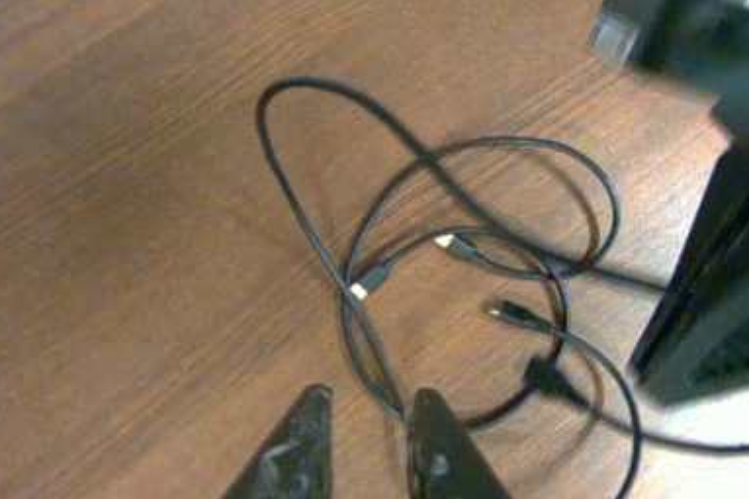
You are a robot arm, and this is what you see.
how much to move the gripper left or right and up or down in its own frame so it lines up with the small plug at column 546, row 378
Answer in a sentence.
The alignment correction needed for the small plug at column 546, row 378 in the gripper's frame is 11.8 cm right and 25.0 cm down.
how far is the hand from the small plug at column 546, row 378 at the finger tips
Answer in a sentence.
The Euclidean distance from the gripper fingertips to the small plug at column 546, row 378 is 39.6 cm.
